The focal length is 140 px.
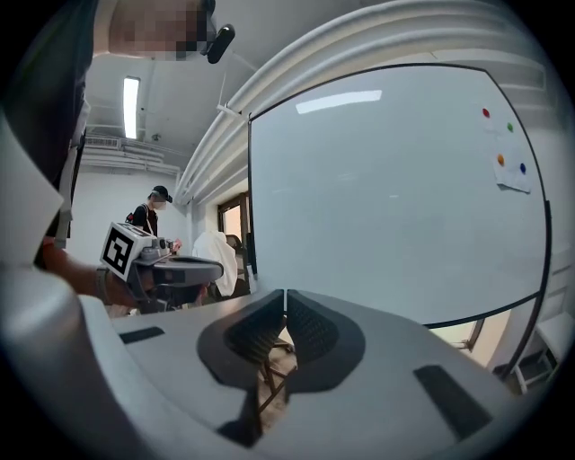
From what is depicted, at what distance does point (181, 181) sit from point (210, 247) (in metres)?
1.44

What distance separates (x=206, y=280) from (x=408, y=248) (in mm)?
460

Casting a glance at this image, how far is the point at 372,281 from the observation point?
0.33m

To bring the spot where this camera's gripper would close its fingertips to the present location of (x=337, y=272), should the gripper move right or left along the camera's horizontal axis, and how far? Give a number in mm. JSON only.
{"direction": "right", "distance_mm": 156}

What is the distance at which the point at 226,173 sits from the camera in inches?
66.80

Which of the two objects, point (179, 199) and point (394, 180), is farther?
point (179, 199)

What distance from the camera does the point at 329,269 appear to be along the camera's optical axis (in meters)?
0.40

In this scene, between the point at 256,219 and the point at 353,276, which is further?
the point at 256,219

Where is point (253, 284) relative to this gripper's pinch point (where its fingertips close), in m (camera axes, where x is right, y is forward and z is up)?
(-0.129, 0.400, -0.178)

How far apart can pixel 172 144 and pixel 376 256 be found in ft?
11.96

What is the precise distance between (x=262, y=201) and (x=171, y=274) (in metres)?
0.42

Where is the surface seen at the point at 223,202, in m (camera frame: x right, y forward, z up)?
(-1.193, 2.345, 0.435)

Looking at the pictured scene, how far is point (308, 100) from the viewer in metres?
0.43

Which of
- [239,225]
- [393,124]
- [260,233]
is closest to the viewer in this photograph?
[393,124]

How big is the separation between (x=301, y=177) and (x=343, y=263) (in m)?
0.31

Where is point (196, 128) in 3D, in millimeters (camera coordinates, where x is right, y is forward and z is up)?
(-1692, 1898, 1812)

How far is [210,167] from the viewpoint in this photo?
57.74 inches

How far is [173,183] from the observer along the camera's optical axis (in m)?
2.53

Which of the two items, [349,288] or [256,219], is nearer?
[349,288]

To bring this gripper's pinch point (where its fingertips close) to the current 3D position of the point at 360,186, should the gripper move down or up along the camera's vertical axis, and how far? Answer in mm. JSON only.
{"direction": "up", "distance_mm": 167}

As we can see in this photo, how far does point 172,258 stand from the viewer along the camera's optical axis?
0.20 metres

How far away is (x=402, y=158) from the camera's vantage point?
28.8cm

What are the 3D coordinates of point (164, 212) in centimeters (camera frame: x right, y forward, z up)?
(-271.8, 238.8, 30.3)

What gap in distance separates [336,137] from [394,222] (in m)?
0.32

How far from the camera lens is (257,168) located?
552 mm

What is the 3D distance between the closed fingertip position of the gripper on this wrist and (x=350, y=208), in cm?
33.8

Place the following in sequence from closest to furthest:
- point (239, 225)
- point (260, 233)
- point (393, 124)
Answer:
1. point (393, 124)
2. point (260, 233)
3. point (239, 225)
